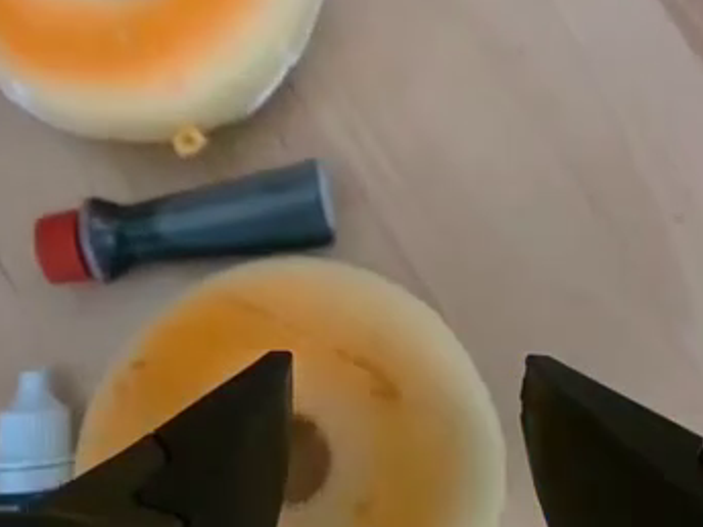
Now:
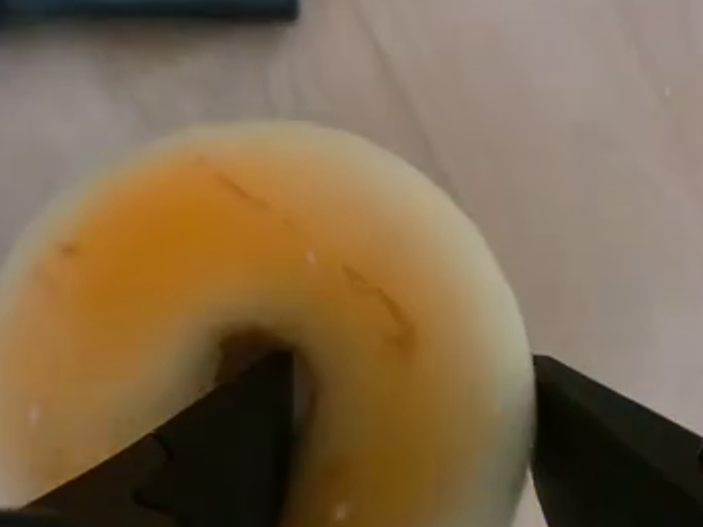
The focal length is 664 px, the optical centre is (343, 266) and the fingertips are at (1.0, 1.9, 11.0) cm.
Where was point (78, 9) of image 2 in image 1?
[176, 253]
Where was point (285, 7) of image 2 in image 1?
[320, 238]
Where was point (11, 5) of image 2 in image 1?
[135, 255]
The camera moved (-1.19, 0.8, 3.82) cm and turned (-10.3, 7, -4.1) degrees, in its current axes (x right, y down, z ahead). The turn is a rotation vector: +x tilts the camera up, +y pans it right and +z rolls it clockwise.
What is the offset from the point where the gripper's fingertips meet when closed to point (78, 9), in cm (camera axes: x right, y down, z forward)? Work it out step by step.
Same point in image 1: (176, 253)
Lens distortion: small
Corrected for the turn = (176, 253) rotated by (10.3, -7, 4.1) degrees = (87, 113)
Shift in y = 113 - 9 = 104 px
Pixels from centre = 113 - 266 = -153 px
Depth = (focal length × move down - pixels from centre × move ahead) / shift = (664 × 0.8 - (-153) × 3.82) / 104 = (531.2 - (-584.46)) / 104 = 1115.66 / 104 = 10.7 cm
Right of the camera = (x - centre x) × depth / focal length = (78 - 343) × 10.7 / 664 = -4.3 cm
Down from the camera = (y - centre y) × depth / focal length = (9 - 266) × 10.7 / 664 = -4.1 cm
From the fingertips = (right, down, depth) - fingertips = (-4.3, -4.1, 10.7) - (1.0, 1.9, 11.0) = (-5.3, -6.0, -0.3) cm
Between the fingers? no
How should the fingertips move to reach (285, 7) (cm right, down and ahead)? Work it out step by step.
Same point in image 1: (320, 238)
Lens distortion: small
Corrected for the turn = (320, 238) rotated by (10.3, -7, 4.1) degrees = (243, 110)
Shift in y = 110 - 7 = 103 px
Pixels from centre = 110 - 266 = -156 px
Depth = (focal length × move down - pixels from centre × move ahead) / shift = (664 × 0.8 - (-156) × 3.82) / 103 = (531.2 - (-595.92)) / 103 = 1127.12 / 103 = 10.9 cm
Right of the camera = (x - centre x) × depth / focal length = (285 - 343) × 10.9 / 664 = -1.0 cm
Down from the camera = (y - centre y) × depth / focal length = (7 - 266) × 10.9 / 664 = -4.3 cm
From the fingertips = (right, down, depth) - fingertips = (-1.0, -4.3, 10.9) - (1.0, 1.9, 11.0) = (-2.0, -6.2, -0.1) cm
Between the fingers? no
